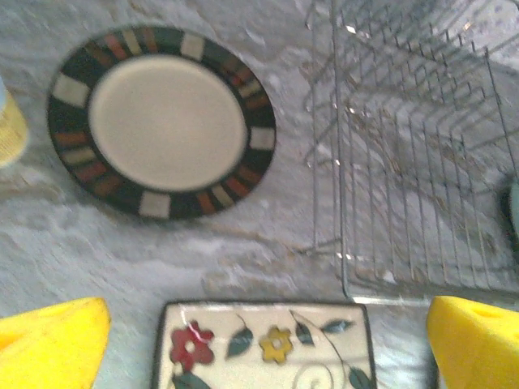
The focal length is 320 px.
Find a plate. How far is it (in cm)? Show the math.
Position in the image: (160, 121)
Edge pixels: (48, 122), (275, 122)
Span in the image = 275 - 48 = 227 px
Physical span ≈ 22.3 cm
Depth = focal length · physical span / span in the image = 320 · 22.3 / 227 = 31.4 cm
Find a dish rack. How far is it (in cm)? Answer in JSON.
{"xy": [411, 157], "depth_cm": 46.3}
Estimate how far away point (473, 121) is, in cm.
54.4
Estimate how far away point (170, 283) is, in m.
0.299
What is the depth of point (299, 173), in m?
0.387
